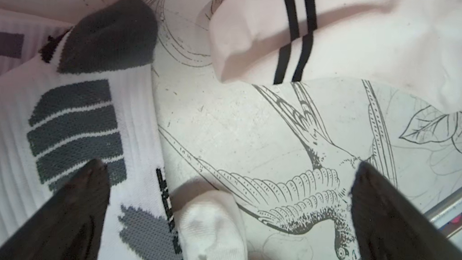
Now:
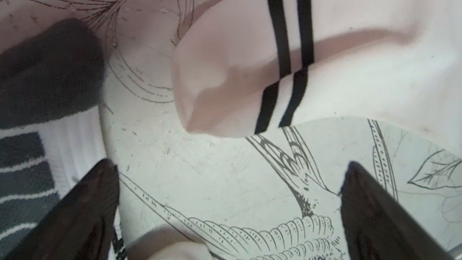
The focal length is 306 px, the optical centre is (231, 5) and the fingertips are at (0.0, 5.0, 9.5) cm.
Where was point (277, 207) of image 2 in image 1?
[291, 160]
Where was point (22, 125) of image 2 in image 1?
[99, 71]
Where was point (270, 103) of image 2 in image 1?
[284, 60]
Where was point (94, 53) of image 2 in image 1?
[151, 19]
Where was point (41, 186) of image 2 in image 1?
[108, 125]
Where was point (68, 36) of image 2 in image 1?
[132, 6]
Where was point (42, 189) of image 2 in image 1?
[108, 128]
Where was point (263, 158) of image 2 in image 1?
[279, 114]
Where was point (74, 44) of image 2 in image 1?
[137, 12]
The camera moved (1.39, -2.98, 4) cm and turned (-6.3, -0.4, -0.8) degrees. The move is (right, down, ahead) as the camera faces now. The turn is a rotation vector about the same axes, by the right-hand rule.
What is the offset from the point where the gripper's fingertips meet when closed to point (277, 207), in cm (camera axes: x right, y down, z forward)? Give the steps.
Same point in image 1: (291, 160)
Lens distortion: small
Corrected for the turn = (291, 160) rotated by (6.3, 0.4, 0.8) degrees = (288, 121)
Parallax in y = 121 - 207 = -86 px
Pixels from centre = 121 - 5 = 116 px
Depth = (focal length * move down - pixels from centre * move ahead) / parallax = (306 * (-2.98) - 116 * 4) / (-86) = (-911.88 - 464) / (-86) = -1375.88 / (-86) = 16.0 cm
Right of the camera ≈ 2.4 cm
Down from the camera ≈ 9.9 cm
From the fingertips = (right, down, depth) - fingertips = (2.4, 9.9, 16.0) - (0.0, 5.0, 9.5) = (2.4, 4.9, 6.5) cm
If I closed now, would that point be between the fingertips? no
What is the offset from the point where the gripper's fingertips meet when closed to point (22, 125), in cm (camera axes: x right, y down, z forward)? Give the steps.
Same point in image 1: (99, 71)
Lens distortion: small
Corrected for the turn = (99, 71) rotated by (6.3, 0.4, 0.8) degrees = (103, 35)
Parallax in y = 35 - 125 = -90 px
Pixels from centre = 35 - 5 = 30 px
Depth = (focal length * move down - pixels from centre * move ahead) / parallax = (306 * (-2.98) - 30 * 4) / (-90) = (-911.88 - 120) / (-90) = -1031.88 / (-90) = 11.5 cm
Right of the camera ≈ -7.8 cm
Down from the camera ≈ 4.2 cm
From the fingertips = (right, down, depth) - fingertips = (-7.8, 4.2, 11.5) - (0.0, 5.0, 9.5) = (-7.8, -0.8, 2.0) cm
If I closed now, would that point be between the fingertips? no
